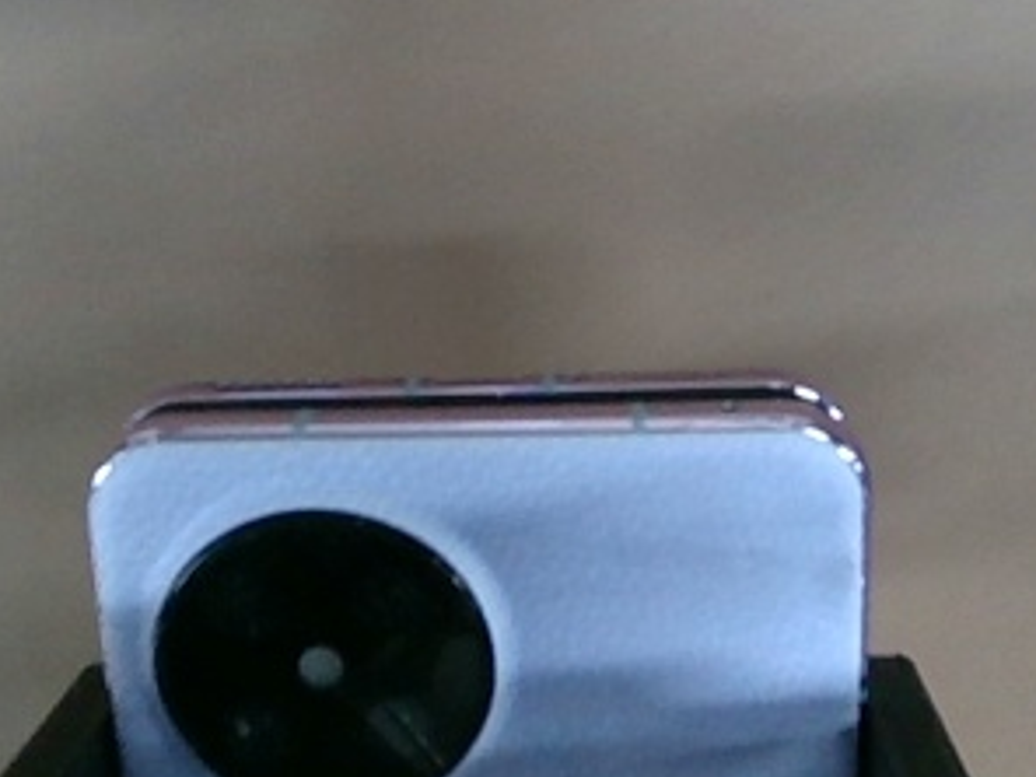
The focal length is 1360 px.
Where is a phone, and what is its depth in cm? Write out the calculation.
Position in the image: (484, 663)
Edges: (117, 707), (859, 707)
Size in the image = 859 - 117 = 742 px
Actual size ≈ 7.5 cm
Distance from the camera = focal length × actual size / size in the image = 1360 × 7.5 / 742 = 13.7 cm
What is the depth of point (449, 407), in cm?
13.4
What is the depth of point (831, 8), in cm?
21.6
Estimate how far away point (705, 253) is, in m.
0.229
